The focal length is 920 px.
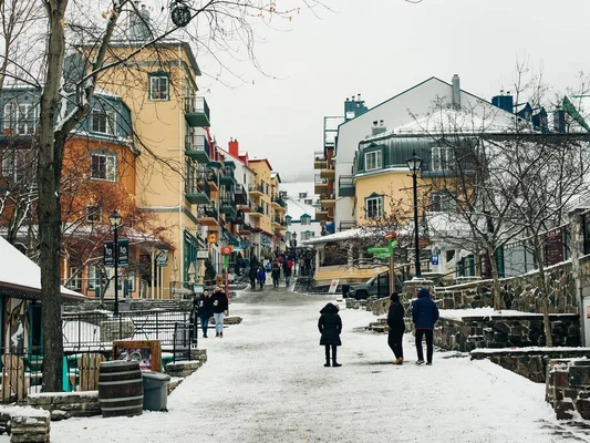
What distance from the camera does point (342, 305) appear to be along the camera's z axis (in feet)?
141

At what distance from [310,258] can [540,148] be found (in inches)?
1860

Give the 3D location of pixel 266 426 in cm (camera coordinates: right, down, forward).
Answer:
(-38, 273, 1221)

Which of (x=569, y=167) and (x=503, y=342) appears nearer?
(x=503, y=342)

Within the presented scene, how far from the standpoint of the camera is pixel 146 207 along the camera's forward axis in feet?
172

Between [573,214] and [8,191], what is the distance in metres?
16.6

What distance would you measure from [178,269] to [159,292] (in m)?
3.90

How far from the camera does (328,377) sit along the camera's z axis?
1751 centimetres

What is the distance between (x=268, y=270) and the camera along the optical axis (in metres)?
72.7

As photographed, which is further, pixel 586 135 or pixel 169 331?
pixel 586 135

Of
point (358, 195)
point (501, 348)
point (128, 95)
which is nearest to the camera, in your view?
point (128, 95)

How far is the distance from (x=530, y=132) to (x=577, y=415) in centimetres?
2283

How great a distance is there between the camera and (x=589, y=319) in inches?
844

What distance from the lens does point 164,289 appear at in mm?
52210

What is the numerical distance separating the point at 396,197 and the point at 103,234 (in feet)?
77.3

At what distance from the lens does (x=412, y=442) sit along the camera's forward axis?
10.7 m

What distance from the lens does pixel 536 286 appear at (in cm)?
2476

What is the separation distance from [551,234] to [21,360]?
15.7 meters

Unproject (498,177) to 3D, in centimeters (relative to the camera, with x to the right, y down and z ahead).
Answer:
(685, -147, 3085)

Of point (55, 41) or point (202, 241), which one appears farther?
point (202, 241)

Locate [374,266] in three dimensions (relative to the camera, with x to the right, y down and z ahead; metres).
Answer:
(4.55, 2.56, 52.36)

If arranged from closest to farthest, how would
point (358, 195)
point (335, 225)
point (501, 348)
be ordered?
1. point (501, 348)
2. point (358, 195)
3. point (335, 225)

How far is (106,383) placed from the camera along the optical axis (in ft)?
43.4
